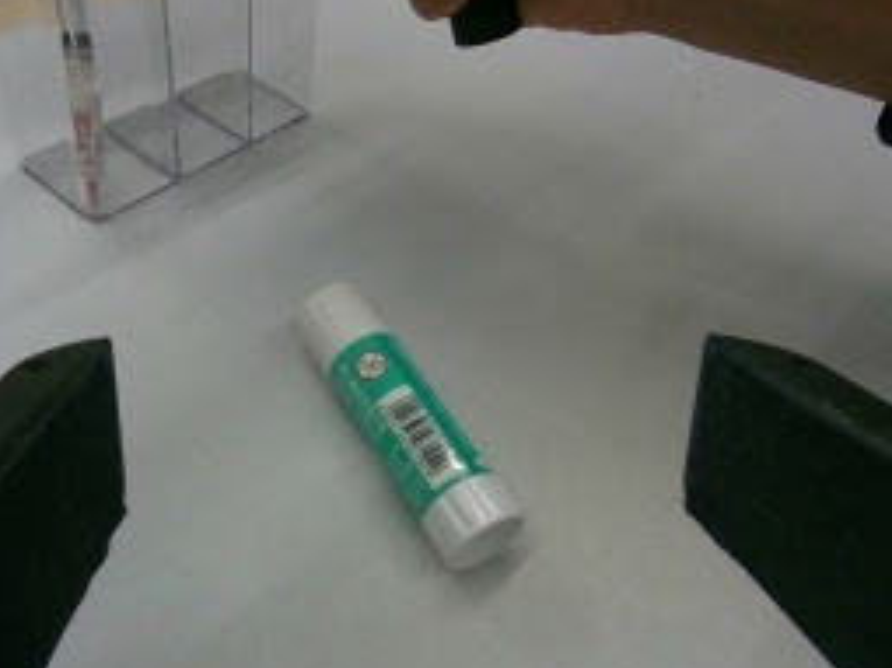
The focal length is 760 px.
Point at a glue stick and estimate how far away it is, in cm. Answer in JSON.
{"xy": [463, 505], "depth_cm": 19.8}
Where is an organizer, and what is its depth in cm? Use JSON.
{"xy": [148, 15], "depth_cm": 26.5}
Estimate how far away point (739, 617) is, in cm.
20.7
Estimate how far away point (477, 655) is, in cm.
19.4
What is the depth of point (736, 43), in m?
0.242
